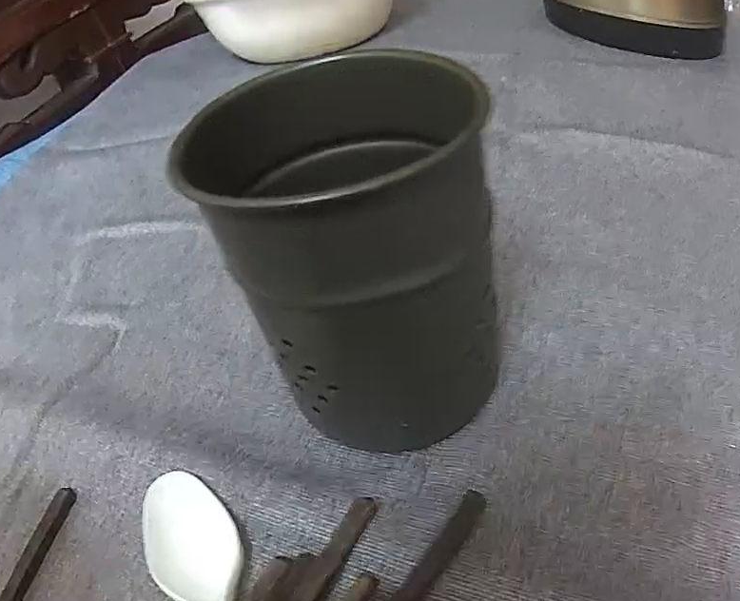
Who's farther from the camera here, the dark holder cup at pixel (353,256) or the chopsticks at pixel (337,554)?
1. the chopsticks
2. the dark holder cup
1
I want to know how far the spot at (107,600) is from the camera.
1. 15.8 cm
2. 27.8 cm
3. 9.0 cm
1
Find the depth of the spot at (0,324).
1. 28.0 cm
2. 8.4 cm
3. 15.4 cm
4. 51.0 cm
1
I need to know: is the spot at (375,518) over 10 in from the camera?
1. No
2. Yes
1
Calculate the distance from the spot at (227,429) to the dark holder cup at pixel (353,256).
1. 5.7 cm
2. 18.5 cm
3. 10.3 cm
3
